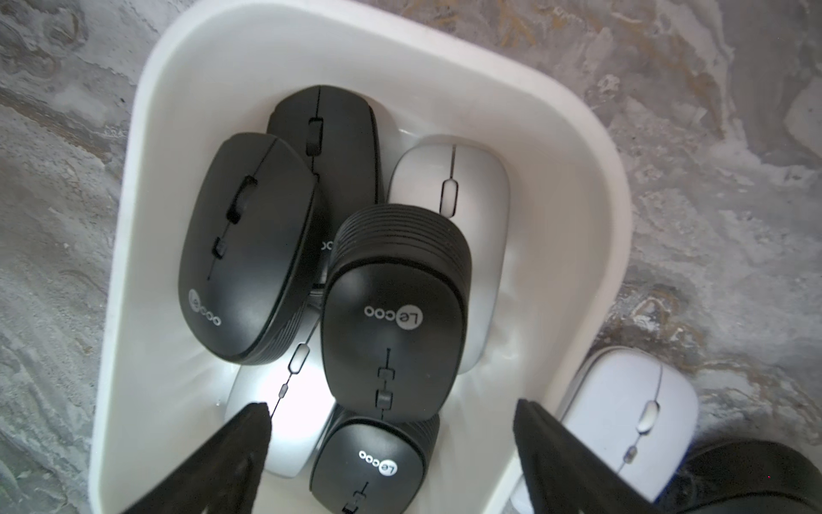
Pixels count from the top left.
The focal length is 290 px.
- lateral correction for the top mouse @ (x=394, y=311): Left by 0.1 cm
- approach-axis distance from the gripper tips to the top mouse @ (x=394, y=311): 1.9 cm
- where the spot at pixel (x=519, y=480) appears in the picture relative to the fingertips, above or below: Below
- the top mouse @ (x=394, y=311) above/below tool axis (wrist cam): Up by 2.6 cm
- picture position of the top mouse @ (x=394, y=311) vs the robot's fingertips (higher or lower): Higher
